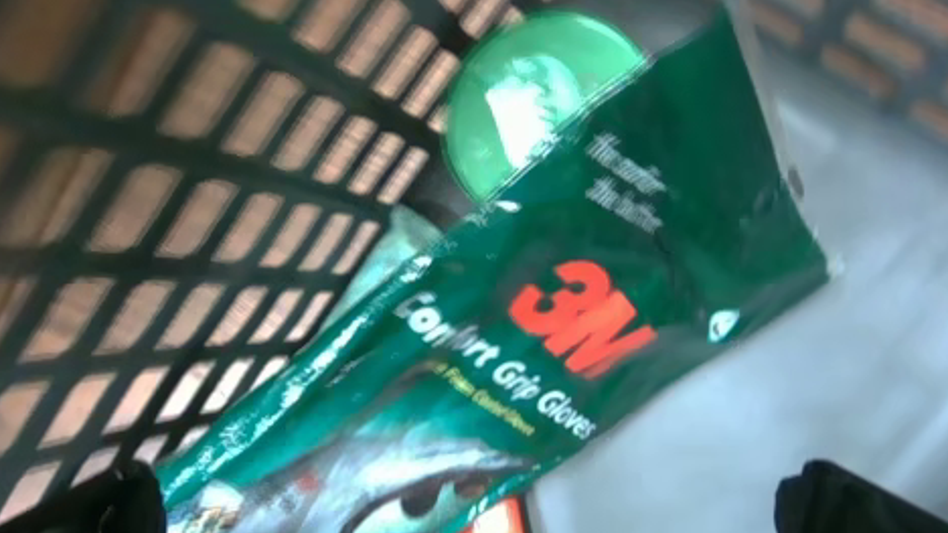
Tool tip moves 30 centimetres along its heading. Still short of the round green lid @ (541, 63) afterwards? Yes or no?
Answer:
no
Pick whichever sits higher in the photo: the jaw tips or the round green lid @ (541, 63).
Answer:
the round green lid @ (541, 63)
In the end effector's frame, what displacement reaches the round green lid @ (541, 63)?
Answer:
right: 1.8 centimetres / up: 3.9 centimetres / forward: 12.9 centimetres
